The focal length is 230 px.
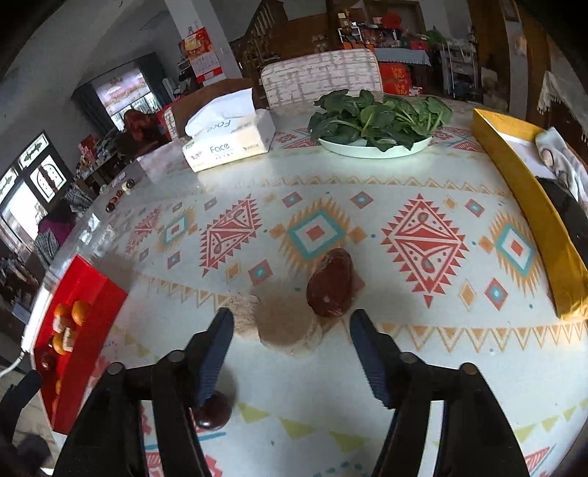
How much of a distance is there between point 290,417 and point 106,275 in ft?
1.053

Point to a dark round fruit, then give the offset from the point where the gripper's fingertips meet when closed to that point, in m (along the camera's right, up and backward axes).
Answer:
(213, 409), offset (-0.044, -0.052, 0.030)

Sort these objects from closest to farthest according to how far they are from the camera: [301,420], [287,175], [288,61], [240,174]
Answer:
[301,420] → [287,175] → [240,174] → [288,61]

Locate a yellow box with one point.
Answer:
[526,206]

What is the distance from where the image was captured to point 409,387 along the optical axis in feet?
0.185

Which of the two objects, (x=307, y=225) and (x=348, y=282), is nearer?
(x=348, y=282)

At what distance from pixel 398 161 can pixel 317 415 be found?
0.251 metres

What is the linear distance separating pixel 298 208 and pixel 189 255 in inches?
4.74

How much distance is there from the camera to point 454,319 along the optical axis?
109 millimetres

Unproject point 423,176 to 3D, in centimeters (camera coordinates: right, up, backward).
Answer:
(13.6, 7.9, -19.3)

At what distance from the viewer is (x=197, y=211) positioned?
0.268 metres

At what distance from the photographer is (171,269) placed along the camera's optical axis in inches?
8.38

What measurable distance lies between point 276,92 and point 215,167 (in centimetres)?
51.8

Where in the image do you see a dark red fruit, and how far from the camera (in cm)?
(331, 283), 12.4 cm

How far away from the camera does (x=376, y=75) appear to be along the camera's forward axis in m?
0.522

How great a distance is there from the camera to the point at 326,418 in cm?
9.9

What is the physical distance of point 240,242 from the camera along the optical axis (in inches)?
8.08

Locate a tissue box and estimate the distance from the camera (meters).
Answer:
[228, 138], 0.289 meters

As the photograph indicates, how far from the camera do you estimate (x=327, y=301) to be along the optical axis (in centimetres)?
11.9

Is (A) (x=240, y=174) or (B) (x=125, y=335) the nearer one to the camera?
(B) (x=125, y=335)

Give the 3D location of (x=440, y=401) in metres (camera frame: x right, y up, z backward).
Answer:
(0.083, -0.082, -0.083)
